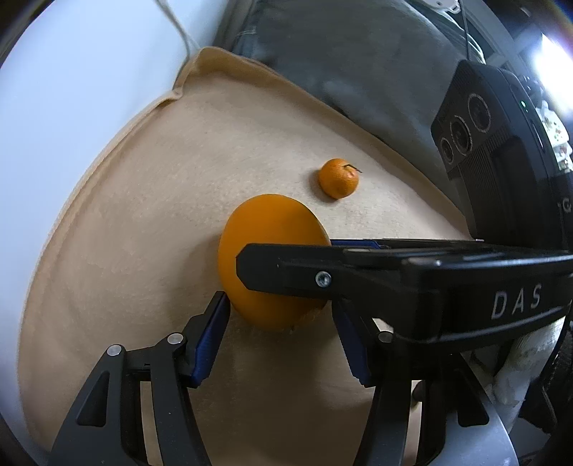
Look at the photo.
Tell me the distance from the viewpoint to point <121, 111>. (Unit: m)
About 0.111 m
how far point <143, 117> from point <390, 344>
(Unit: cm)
About 21.8 cm
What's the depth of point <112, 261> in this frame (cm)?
About 10.8 cm
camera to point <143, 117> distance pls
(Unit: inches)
About 5.2 in
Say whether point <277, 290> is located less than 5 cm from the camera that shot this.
No
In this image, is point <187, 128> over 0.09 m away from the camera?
Yes
